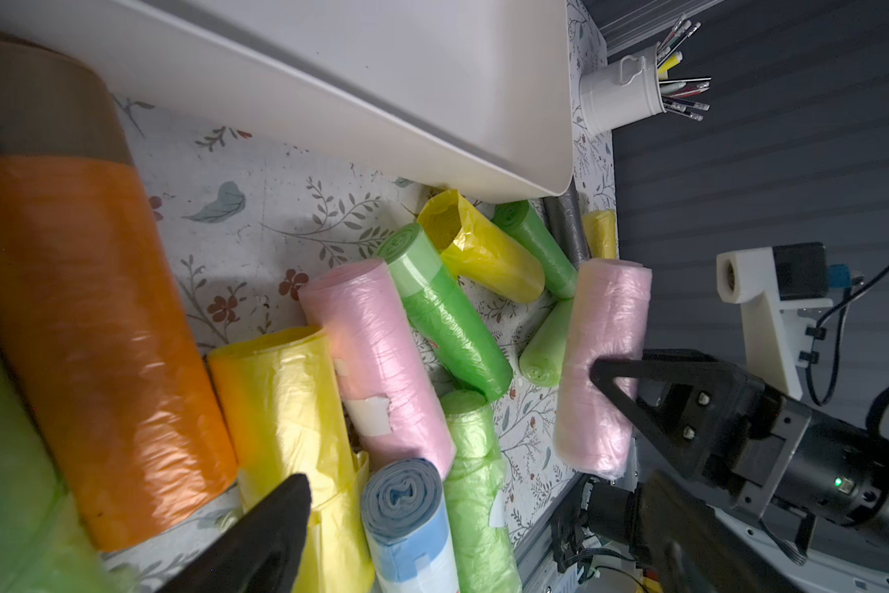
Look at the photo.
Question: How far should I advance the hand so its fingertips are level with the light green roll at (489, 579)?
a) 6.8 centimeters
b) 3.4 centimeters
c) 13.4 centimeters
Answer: a

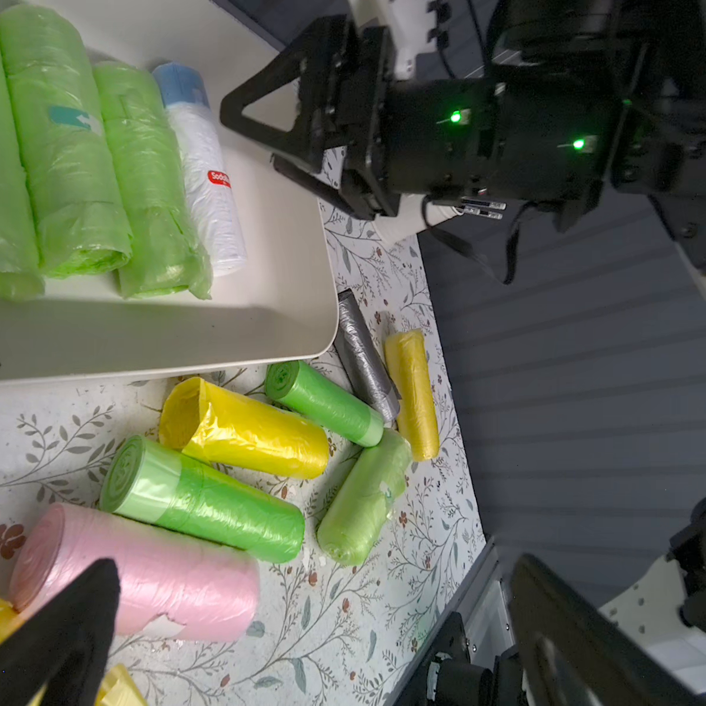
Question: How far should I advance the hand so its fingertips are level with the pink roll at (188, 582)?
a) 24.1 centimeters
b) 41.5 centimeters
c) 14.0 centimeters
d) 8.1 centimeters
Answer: d

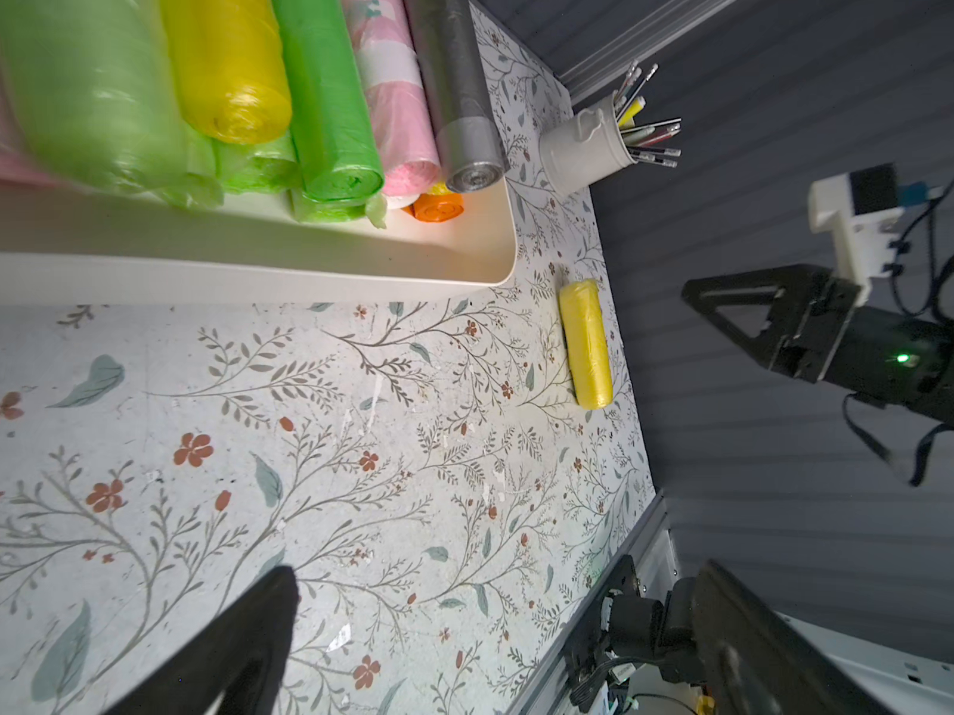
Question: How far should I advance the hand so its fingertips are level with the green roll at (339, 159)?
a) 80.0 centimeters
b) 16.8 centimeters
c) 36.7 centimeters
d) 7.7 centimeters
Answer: b

